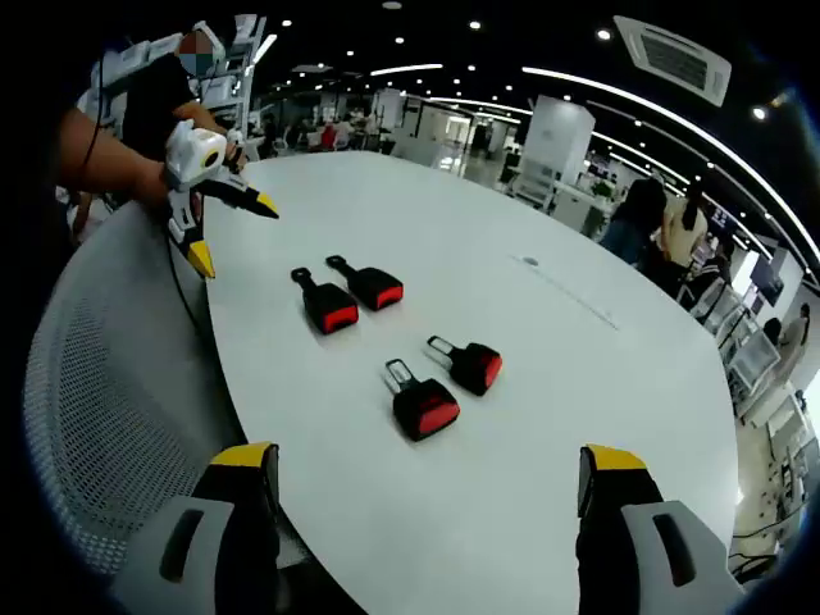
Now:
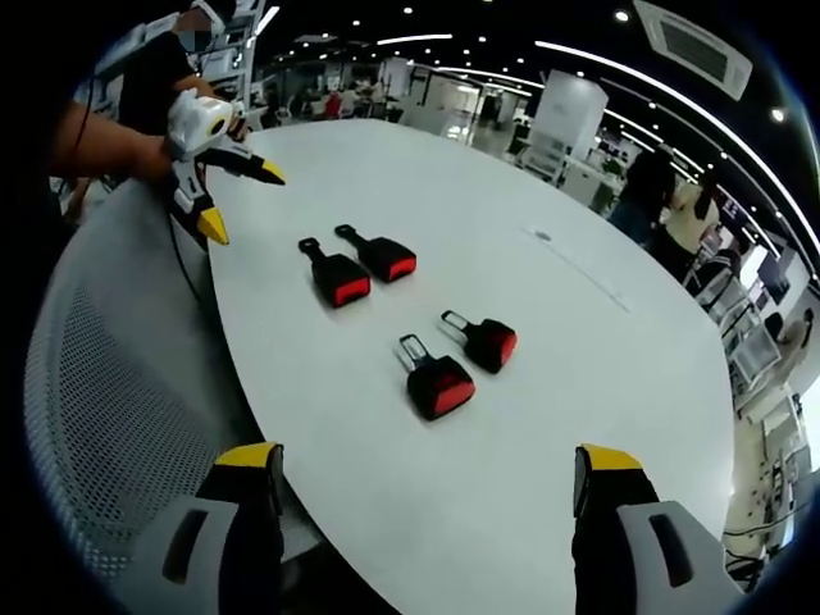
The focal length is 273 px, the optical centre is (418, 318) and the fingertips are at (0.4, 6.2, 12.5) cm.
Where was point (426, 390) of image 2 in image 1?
[411, 412]
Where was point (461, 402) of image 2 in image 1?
[447, 423]
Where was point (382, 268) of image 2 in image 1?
[370, 296]
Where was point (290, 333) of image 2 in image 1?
[281, 358]
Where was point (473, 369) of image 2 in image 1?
[458, 391]
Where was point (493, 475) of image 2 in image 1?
[479, 494]
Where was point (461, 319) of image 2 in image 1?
[447, 344]
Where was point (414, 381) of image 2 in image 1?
[399, 403]
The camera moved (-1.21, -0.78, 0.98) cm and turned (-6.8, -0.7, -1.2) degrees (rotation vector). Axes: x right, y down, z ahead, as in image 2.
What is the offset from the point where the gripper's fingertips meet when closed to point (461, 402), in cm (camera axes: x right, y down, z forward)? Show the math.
Same point in image 1: (447, 423)
Lens distortion: small
Corrected for the turn = (447, 423) rotated by (6.8, 0.7, 1.2) degrees = (447, 388)
Parallax in x = 447 - 461 = -14 px
Pixels from centre = 447 - 418 = 29 px
Depth = (focal length · move right - pixels from centre · move ahead) / parallax = (273 · (-1.21) - 29 · 0.98) / (-14) = (-330.33 - 28.42) / (-14) = -358.75 / (-14) = 25.6 cm
Right of the camera ≈ 4.2 cm
Down from the camera ≈ 8.2 cm
Offset = (right, down, depth) - fingertips = (4.2, 8.2, 25.6) - (0.4, 6.2, 12.5) = (3.8, 2.0, 13.1) cm
Between the fingers? no
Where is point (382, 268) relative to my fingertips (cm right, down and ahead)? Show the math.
Same point in image 1: (370, 296)
Lens distortion: small
Corrected for the turn = (370, 296) rotated by (6.8, 0.7, 1.2) degrees = (373, 262)
Parallax in x = 373 - 382 = -9 px, too small to triangulate
Depth ≈ 33.9 cm
Right of the camera ≈ -4.6 cm
Down from the camera ≈ -6.4 cm
Offset = (right, down, depth) - fingertips = (-4.6, -6.4, 33.9) - (0.4, 6.2, 12.5) = (-5.0, -12.6, 21.4) cm
Between the fingers? no
